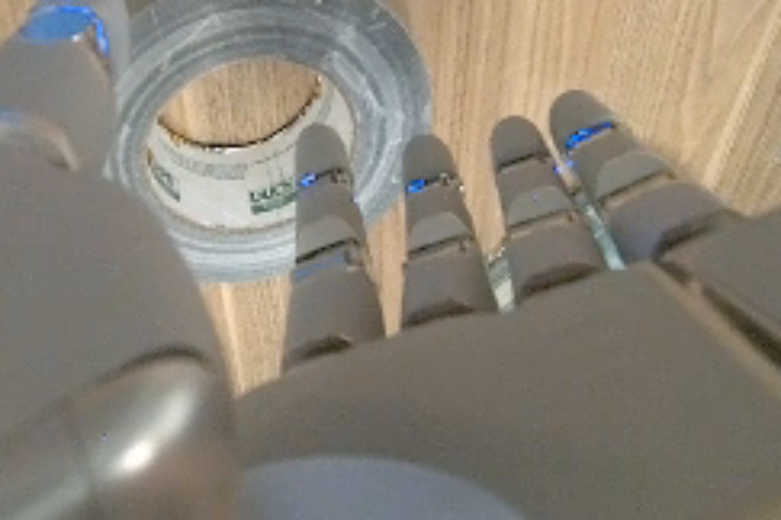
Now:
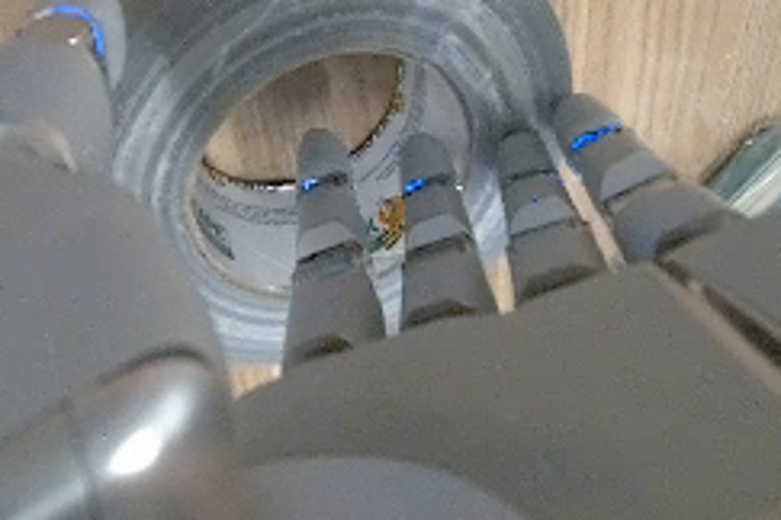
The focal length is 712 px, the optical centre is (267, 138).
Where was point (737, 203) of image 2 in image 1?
hidden
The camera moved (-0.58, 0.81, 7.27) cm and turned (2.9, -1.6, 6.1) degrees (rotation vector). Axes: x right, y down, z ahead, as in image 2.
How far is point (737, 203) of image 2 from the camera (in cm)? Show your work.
Match in image 1: hidden, so can't triangulate
Estimated depth ~ 28.3 cm
